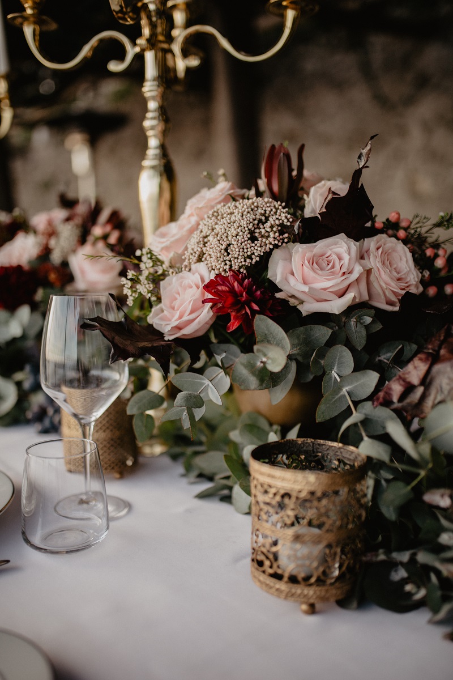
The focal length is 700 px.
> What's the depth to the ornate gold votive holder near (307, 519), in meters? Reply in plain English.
The camera is separated from the ornate gold votive holder near (307, 519) by 0.506 meters.
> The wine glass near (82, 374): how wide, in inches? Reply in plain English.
The width of the wine glass near (82, 374) is 3.2 inches.
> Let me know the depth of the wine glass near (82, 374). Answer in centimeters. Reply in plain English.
The wine glass near (82, 374) sits 65.7 centimeters from the camera.
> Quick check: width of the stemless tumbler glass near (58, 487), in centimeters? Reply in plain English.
In reality, the stemless tumbler glass near (58, 487) is 6.9 centimeters wide.
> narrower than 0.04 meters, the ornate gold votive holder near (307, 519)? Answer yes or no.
No.
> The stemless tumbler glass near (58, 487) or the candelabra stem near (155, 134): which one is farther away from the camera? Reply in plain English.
Between the stemless tumbler glass near (58, 487) and the candelabra stem near (155, 134), the greater distance from the camera belongs to the candelabra stem.
